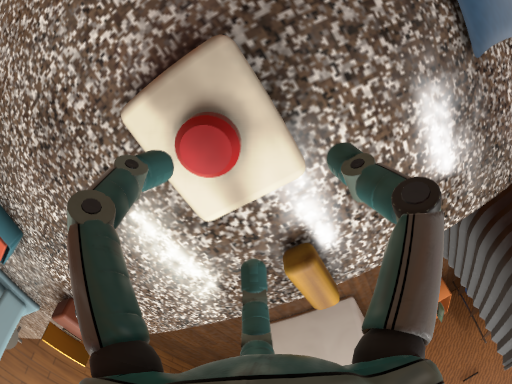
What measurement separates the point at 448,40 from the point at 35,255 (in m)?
0.63

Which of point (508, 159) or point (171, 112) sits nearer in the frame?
point (171, 112)

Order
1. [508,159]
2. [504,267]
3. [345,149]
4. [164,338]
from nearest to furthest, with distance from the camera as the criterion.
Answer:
[345,149]
[508,159]
[504,267]
[164,338]

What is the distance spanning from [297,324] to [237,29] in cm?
217.6

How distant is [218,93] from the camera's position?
0.466ft

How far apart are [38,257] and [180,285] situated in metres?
0.28

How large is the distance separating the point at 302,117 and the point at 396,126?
0.284ft

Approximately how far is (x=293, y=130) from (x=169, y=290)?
0.27 metres

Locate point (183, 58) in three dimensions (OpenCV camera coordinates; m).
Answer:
(-0.047, -0.086, 0.133)

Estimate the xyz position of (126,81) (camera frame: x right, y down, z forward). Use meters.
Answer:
(-0.106, -0.090, 0.161)

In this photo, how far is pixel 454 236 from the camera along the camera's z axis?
54.3cm

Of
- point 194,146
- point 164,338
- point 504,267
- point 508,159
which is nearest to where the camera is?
point 194,146

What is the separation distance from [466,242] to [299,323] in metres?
1.73

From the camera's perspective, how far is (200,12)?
5.37 inches

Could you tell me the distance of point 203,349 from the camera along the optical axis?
251.7 cm

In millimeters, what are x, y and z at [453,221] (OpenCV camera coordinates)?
(259, 39, 237)

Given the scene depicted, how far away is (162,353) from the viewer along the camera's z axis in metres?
2.65

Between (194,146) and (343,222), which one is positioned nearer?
(194,146)

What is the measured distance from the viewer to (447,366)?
1416 mm

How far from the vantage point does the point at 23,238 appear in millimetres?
266

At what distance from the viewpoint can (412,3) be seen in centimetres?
12.1

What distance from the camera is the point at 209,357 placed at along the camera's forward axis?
8.799 feet
